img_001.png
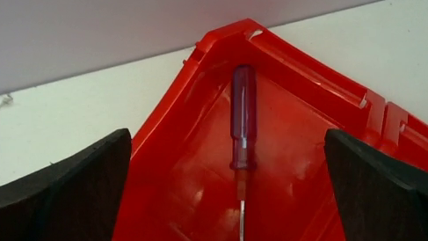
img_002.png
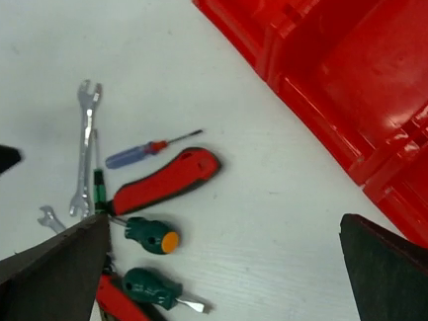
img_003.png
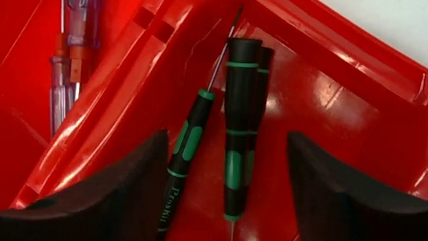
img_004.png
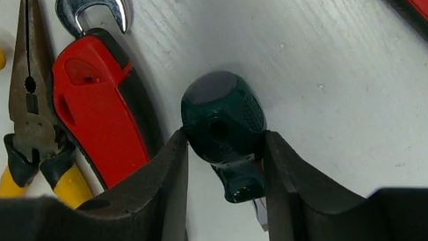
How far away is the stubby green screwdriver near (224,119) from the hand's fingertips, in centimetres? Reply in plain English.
Straight-line range from the fingertips to the stubby green screwdriver near (224,119): 1.8 centimetres.
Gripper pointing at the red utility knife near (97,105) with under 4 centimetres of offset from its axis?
No
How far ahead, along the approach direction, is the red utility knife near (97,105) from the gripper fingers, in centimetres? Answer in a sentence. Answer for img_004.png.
The red utility knife near (97,105) lies ahead of the gripper tips, along the gripper axis, by 0.6 centimetres.
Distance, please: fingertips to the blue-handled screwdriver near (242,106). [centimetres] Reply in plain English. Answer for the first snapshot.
Distance from the fingertips to the blue-handled screwdriver near (242,106): 11.7 centimetres.
